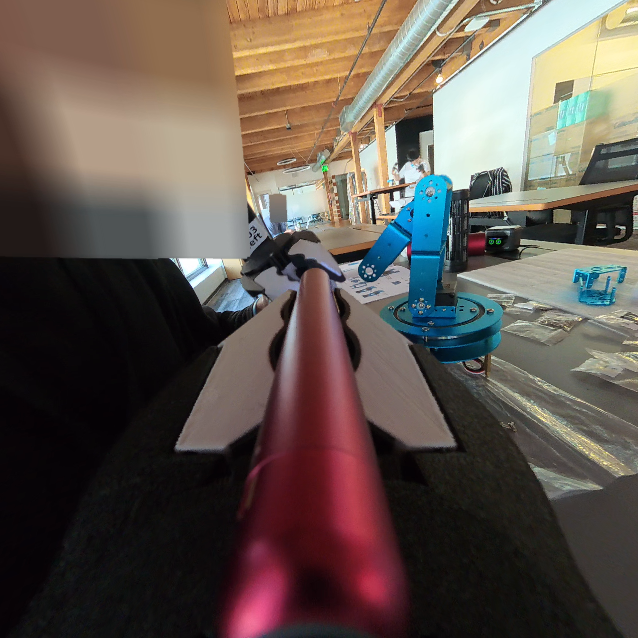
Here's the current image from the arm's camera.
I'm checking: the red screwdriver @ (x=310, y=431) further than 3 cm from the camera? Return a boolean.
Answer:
True
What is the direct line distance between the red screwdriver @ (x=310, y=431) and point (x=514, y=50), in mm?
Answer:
6685
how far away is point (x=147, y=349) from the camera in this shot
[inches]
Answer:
11.5
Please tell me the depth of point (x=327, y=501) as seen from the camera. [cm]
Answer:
4.1
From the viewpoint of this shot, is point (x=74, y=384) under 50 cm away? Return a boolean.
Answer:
True
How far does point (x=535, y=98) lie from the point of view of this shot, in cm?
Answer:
410.5
